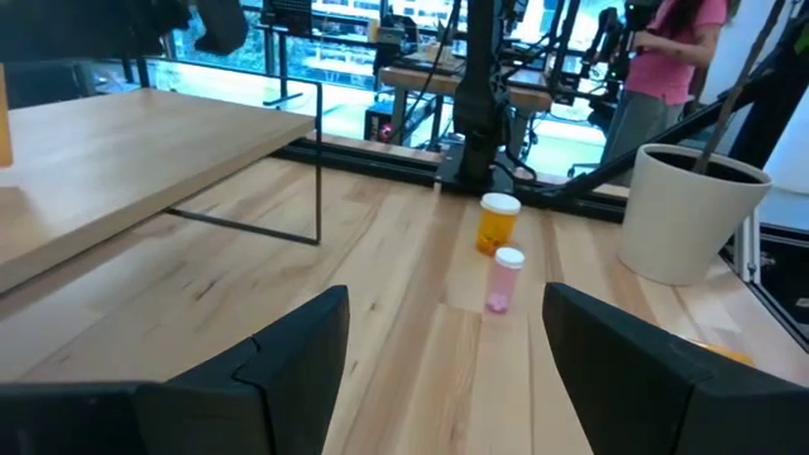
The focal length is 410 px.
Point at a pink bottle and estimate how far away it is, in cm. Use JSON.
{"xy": [510, 258], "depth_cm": 37.8}
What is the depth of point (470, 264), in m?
0.477
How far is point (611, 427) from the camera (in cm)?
7.7
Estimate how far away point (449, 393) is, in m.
0.310
